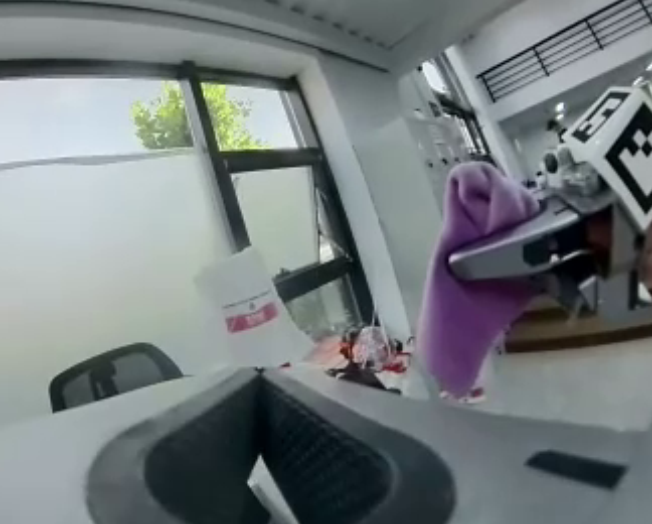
(1) How far away does the spot at pixel (63, 281) sit from the point where this was shot?
Solution: 101.1cm
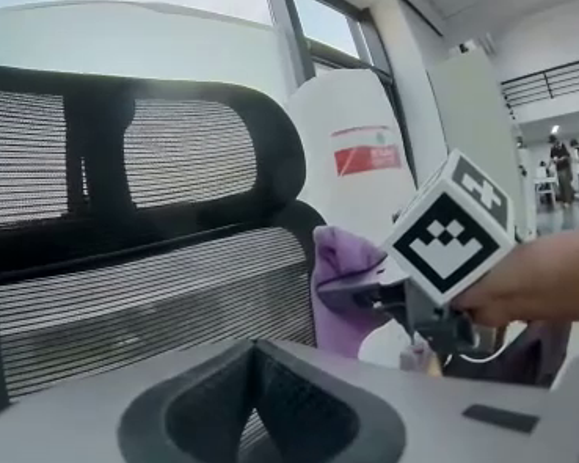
(2) How far away does the spot at pixel (440, 94) sit from the point where this was shot?
Solution: 136.6cm
